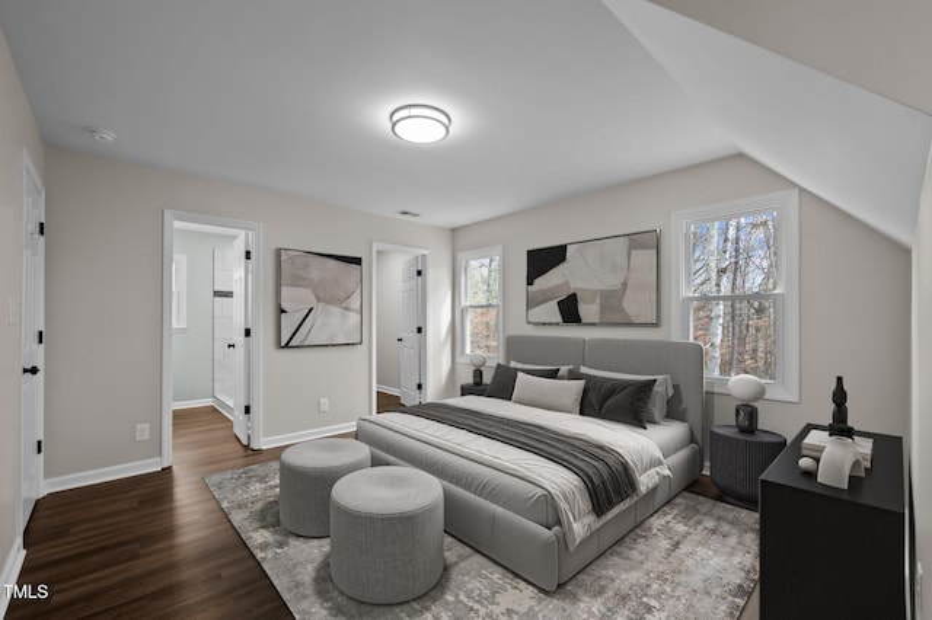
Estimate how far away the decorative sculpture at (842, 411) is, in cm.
194.8
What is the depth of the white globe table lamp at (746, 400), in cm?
293.0
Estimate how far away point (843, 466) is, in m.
1.640
